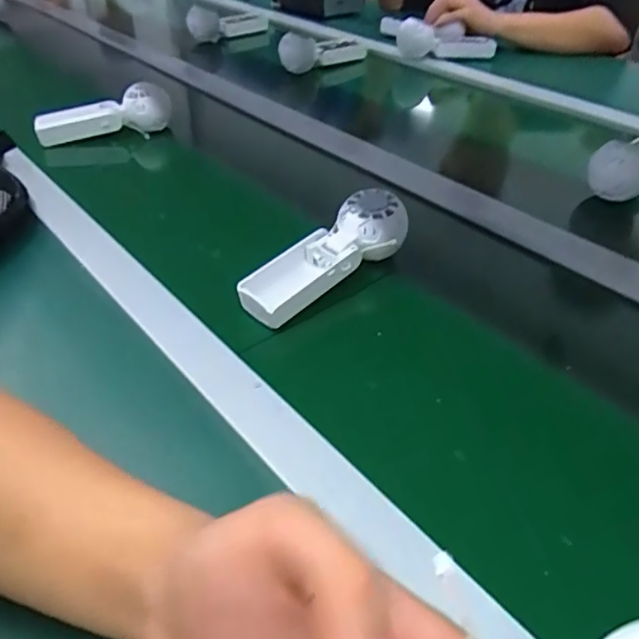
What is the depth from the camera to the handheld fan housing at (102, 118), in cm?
75.0
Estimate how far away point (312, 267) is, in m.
0.459
